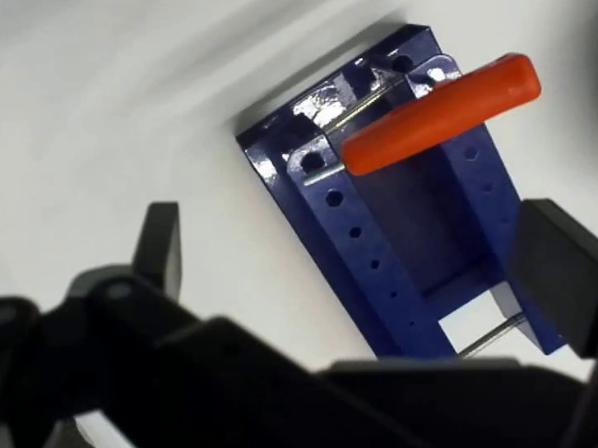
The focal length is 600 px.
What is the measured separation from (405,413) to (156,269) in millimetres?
58

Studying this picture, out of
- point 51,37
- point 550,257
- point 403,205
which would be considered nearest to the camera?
point 550,257

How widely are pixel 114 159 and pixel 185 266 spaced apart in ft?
0.251

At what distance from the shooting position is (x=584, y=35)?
371 mm

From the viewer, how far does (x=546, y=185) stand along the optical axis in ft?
1.298

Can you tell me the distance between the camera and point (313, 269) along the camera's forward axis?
14.87 inches

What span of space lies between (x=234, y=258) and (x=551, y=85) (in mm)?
219

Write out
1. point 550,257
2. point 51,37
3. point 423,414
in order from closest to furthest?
point 423,414, point 550,257, point 51,37

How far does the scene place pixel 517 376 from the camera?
0.095 metres

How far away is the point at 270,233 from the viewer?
14.40 inches

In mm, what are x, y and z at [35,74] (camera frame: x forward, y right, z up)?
(319, -144, 82)

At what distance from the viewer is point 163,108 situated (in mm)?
335

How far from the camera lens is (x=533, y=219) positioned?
0.150m

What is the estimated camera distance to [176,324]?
0.099m

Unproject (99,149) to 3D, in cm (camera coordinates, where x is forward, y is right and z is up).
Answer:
(33.5, -11.3, 4.3)

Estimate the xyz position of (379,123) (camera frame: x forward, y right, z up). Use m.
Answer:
(0.304, 0.040, 0.050)

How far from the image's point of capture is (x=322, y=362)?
0.397 m

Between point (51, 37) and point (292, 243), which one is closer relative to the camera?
point (51, 37)

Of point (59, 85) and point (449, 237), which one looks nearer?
point (59, 85)

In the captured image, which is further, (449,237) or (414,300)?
(449,237)

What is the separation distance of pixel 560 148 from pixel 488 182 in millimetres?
86

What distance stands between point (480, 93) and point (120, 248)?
0.705 ft

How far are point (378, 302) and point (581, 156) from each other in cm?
17.6
